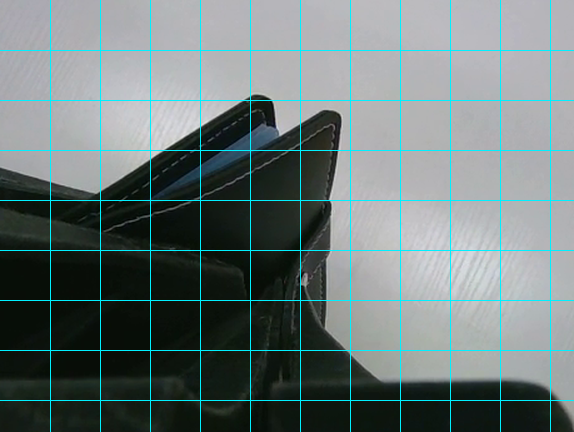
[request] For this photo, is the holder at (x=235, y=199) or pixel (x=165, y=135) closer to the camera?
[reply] holder at (x=235, y=199)
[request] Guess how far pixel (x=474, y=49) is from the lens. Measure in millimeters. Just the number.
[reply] 373
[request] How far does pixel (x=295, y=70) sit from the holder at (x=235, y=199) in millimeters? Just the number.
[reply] 274
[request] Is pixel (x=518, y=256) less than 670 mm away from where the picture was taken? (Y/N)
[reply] Y
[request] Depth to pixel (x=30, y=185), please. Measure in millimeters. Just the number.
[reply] 99
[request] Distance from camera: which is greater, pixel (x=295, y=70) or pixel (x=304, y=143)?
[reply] pixel (x=295, y=70)
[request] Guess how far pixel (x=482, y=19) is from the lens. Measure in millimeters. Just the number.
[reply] 375
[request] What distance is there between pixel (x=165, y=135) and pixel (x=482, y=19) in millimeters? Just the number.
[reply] 257
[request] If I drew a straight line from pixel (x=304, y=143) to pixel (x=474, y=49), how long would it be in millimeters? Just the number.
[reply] 300
